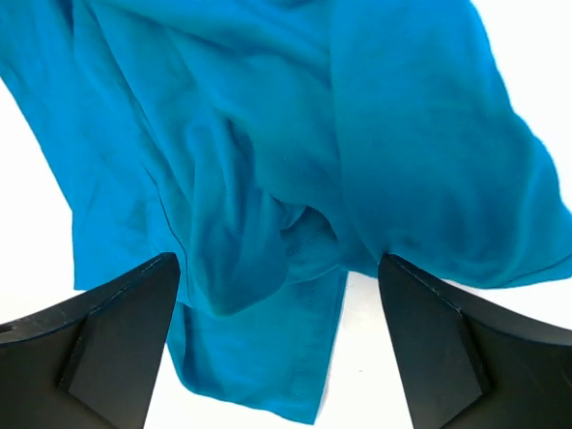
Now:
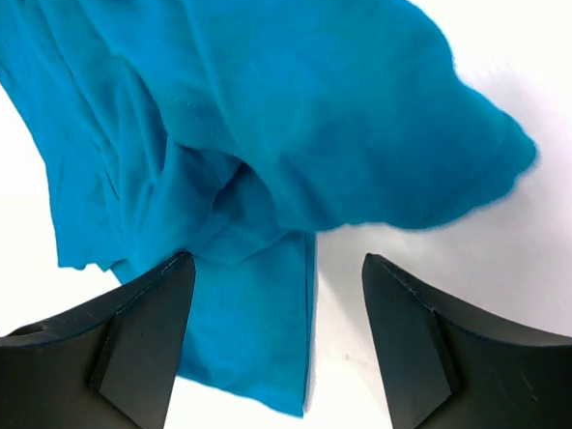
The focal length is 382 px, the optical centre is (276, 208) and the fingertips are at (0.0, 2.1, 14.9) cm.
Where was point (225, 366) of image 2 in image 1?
[240, 382]
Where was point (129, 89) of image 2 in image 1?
[214, 134]
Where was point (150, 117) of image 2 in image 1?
[235, 165]
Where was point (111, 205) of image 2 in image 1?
[160, 236]
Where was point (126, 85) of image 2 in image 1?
[207, 128]
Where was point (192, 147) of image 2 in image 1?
[285, 201]
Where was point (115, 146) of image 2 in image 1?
[181, 183]
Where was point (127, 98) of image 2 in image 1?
[206, 141]
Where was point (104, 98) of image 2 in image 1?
[176, 135]
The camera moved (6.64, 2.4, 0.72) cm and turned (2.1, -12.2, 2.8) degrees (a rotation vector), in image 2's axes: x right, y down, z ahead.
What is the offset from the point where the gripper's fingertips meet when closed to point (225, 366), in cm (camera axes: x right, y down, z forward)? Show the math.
In image 1: (240, 382)
Lens distortion: small
With the camera's turn undone = (240, 382) rotated by (-2.1, 12.2, -2.8) degrees = (331, 400)
Disparity in x = 331 - 225 = 106 px
Pixels from centre = 331 - 276 = 55 px
Depth = (focal length * move right - pixels from centre * move ahead) / disparity = (382 * 6.64 - 55 * 0.72) / 106 = (2536.48 - 39.6) / 106 = 2496.88 / 106 = 23.6 cm
Right of the camera = (x - centre x) * depth / focal length = (225 - 276) * 23.6 / 382 = -3.2 cm
Down from the camera = (y - centre y) * depth / focal length = (366 - 208) * 23.6 / 382 = 9.8 cm
Offset = (right, down, depth) - fingertips = (-3.2, 9.8, 23.6) - (0.0, 2.1, 14.9) = (-3.2, 7.7, 8.7) cm
If I closed now, would that point be between the fingertips? no
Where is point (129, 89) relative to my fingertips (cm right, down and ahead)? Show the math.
In image 1: (214, 134)
Lens distortion: small
With the camera's turn undone = (214, 134) rotated by (-2.1, 12.2, -2.8) degrees = (293, 150)
Disparity in x = 293 - 129 = 164 px
Pixels from centre = 293 - 276 = 17 px
Depth = (focal length * move right - pixels from centre * move ahead) / disparity = (382 * 6.64 - 17 * 0.72) / 164 = (2536.48 - 12.24) / 164 = 2524.24 / 164 = 15.4 cm
Right of the camera = (x - centre x) * depth / focal length = (129 - 276) * 15.4 / 382 = -5.9 cm
Down from the camera = (y - centre y) * depth / focal length = (89 - 208) * 15.4 / 382 = -4.8 cm
Offset = (right, down, depth) - fingertips = (-5.9, -4.8, 15.4) - (0.0, 2.1, 14.9) = (-5.9, -6.9, 0.5) cm
If I closed now, would that point be between the fingertips? no
